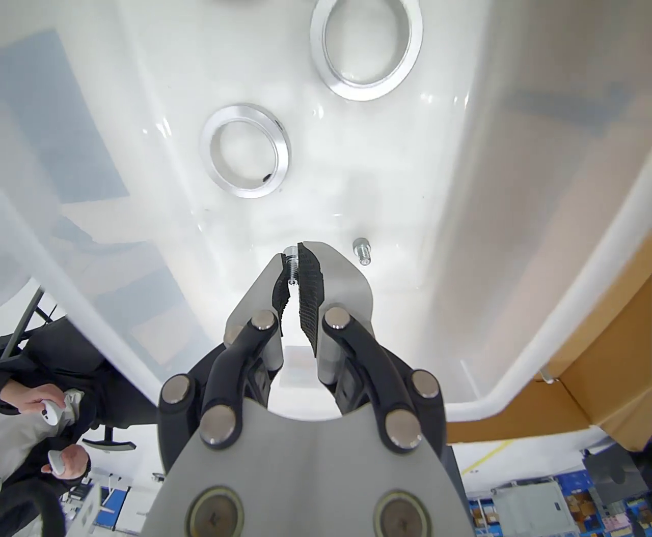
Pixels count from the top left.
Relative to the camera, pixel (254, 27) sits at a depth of 11 centimetres.
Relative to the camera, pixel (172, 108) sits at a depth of 13 centimetres.
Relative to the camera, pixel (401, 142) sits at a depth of 14 centimetres.
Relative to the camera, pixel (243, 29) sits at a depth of 11 centimetres.
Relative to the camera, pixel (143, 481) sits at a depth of 347 centimetres.
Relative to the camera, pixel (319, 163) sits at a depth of 15 centimetres.
